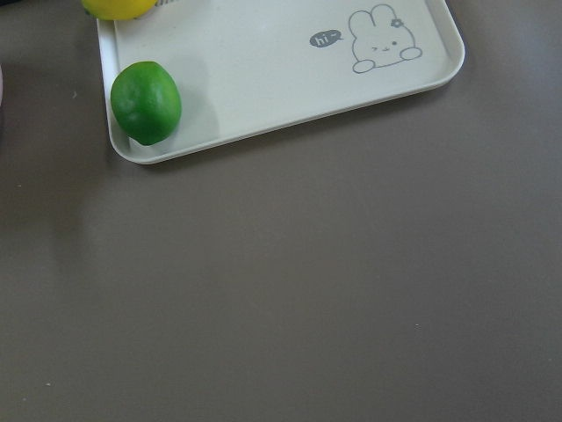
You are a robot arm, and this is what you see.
Could you tell me how far apart the point at (298, 368) and the point at (162, 334) really are?
10.7 cm
Depth of the point at (183, 145) from the viewer?
35.4 cm
I want to know how far the point at (447, 100) is from the camera.
33.5 cm
